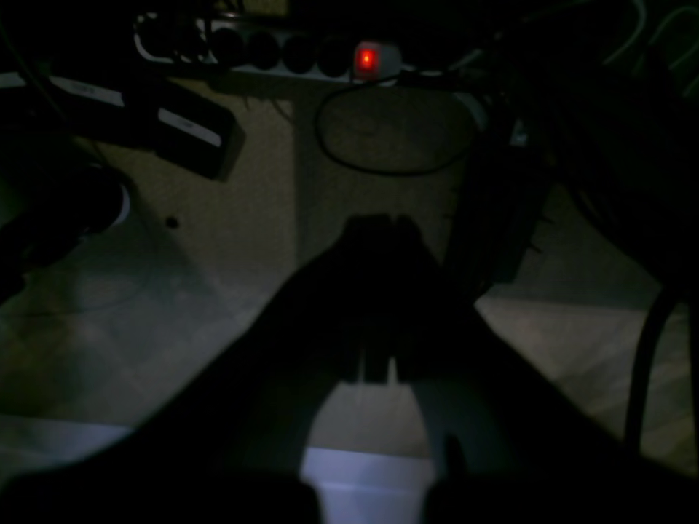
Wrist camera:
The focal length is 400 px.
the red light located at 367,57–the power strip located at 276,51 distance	4.3 inches
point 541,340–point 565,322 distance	2.5 inches
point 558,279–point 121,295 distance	35.3 inches
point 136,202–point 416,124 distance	20.6 inches
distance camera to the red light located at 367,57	18.9 inches
